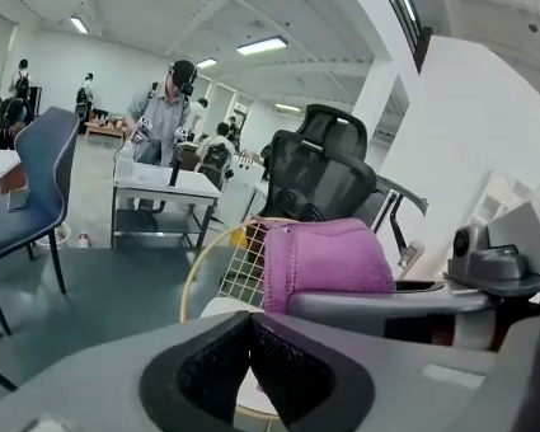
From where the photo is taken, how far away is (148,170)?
109.8cm

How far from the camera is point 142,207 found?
1284 mm

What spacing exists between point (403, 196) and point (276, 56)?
350.3 cm

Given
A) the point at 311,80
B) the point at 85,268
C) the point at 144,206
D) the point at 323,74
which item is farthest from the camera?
the point at 311,80

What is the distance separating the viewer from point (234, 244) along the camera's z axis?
68.07 inches

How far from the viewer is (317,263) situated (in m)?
0.130

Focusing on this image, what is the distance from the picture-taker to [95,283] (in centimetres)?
71.4

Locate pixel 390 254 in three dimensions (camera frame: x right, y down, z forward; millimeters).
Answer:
(959, 298, 1403)

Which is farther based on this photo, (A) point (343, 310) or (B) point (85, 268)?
(B) point (85, 268)

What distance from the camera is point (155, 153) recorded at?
1.204 metres

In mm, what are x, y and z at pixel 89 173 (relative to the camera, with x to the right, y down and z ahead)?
(-2560, -641, 2024)

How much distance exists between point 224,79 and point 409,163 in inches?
185.15

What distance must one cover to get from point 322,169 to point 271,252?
2.154 ft

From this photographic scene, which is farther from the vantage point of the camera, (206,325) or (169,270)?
(169,270)

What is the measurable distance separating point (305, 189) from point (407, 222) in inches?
41.39

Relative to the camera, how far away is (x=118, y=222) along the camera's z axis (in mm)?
1015

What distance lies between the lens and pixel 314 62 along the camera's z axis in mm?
2888
